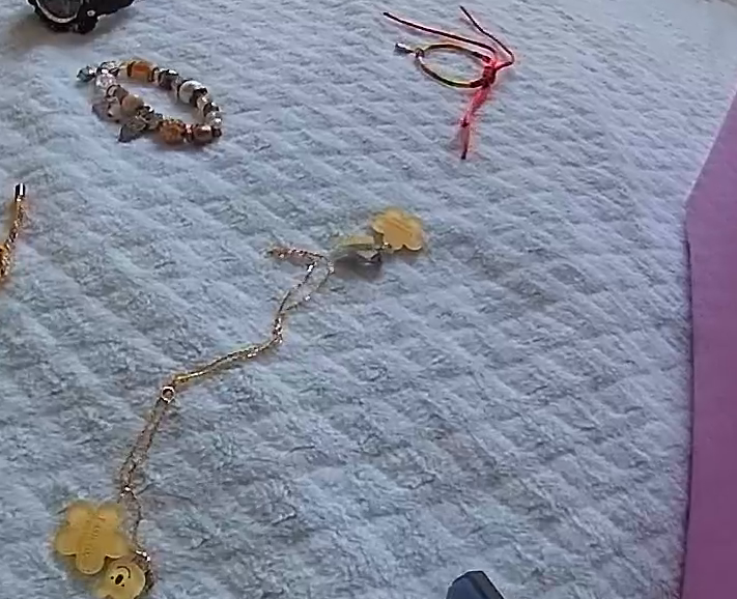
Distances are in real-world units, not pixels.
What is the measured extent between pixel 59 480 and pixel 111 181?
12.6 cm

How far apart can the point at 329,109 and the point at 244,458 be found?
181 millimetres

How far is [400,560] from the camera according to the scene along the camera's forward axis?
0.540 feet

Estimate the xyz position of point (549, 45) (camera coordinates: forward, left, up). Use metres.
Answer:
(0.407, -0.133, 0.177)

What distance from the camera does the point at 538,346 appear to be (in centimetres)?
22.6

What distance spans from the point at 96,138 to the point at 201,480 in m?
0.163

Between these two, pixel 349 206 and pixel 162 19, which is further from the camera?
pixel 162 19

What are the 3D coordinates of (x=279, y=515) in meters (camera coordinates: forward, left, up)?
(0.165, 0.023, -0.058)

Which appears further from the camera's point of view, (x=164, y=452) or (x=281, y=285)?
(x=281, y=285)

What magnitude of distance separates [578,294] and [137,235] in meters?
0.170

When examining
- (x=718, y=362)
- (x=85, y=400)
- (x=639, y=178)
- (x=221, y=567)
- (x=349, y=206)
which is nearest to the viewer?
(x=221, y=567)

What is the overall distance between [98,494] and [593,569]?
0.149 meters

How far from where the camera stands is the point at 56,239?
21.0cm

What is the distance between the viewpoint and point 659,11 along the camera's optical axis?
55.1cm

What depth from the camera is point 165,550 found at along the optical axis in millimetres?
151

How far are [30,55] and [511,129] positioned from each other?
0.830 feet

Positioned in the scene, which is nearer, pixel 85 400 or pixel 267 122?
pixel 85 400

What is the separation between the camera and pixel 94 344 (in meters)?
0.185

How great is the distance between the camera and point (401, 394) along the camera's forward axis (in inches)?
7.87

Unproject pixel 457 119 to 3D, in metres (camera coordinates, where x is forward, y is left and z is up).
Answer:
(0.311, -0.048, 0.090)

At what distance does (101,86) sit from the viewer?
0.276 m

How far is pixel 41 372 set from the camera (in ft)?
0.578

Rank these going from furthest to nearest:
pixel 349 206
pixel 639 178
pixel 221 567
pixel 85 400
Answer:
pixel 639 178, pixel 349 206, pixel 85 400, pixel 221 567
